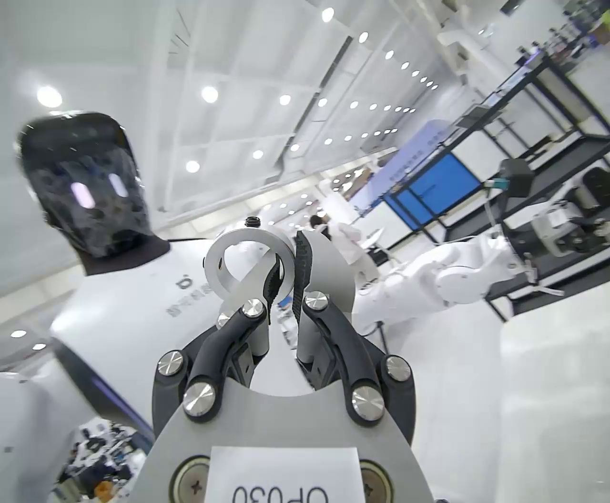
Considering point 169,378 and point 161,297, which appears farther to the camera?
point 161,297

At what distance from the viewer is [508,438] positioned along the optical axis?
31.8 centimetres

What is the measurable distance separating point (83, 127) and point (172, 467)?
1.365ft

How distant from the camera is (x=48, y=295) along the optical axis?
2.87 meters

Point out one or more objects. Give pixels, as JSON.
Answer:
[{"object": "ring", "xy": [238, 259]}, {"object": "small set screw", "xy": [251, 221]}]

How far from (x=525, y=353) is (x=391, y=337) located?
201.2 centimetres

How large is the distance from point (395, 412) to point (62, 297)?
14.101 feet

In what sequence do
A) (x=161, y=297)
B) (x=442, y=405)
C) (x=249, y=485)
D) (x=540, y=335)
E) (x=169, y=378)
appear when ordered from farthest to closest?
(x=442, y=405) → (x=540, y=335) → (x=161, y=297) → (x=169, y=378) → (x=249, y=485)

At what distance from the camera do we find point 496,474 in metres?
0.29

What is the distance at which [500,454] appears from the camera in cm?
30.9

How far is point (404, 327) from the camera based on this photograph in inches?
86.47

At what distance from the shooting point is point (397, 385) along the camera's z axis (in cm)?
6.6

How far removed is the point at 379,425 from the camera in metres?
0.05

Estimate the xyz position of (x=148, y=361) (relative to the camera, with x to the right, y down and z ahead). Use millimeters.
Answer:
(-163, 132, 251)

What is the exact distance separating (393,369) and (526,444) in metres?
0.47

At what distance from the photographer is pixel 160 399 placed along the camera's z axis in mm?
62

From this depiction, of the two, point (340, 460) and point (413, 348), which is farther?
point (413, 348)

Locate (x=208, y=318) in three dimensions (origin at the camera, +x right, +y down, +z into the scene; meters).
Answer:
(-0.110, 0.096, 0.291)
